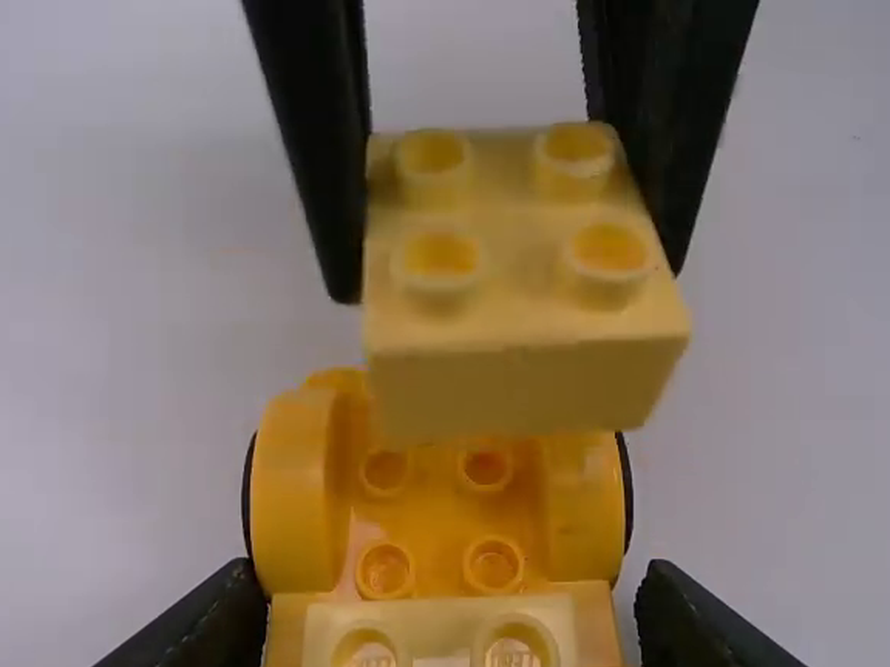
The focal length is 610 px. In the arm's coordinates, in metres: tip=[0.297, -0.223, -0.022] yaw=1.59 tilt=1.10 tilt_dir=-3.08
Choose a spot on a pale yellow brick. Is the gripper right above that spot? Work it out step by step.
Pale yellow brick: at (445, 664)
Going straight down, the gripper lands at: (445, 595)
Gap right in the picture ≈ 0.002 m
Gap up in the picture ≈ -0.014 m
Picture right, in the arm's axes = (cos(yaw), sin(yaw)) = (cos(1.59), sin(1.59)) = (-0.019, 1.000)
Picture up, in the arm's axes = (-sin(yaw), cos(yaw)) = (-1.000, -0.019)
Move = gap right × picture right + gap up × picture up = 0.002 × (-0.019, 1.000) + (-0.014) × (-1.000, -0.019) = (0.014, 0.002) m
Goal = tip + move = (0.297, -0.223) + (0.014, 0.002) = (0.311, -0.221) m
Distance to move = √(0.014² + 0.002²) = 0.014 m
Lined up (within 0.02 m)? 0.014 < 0.02, so yes
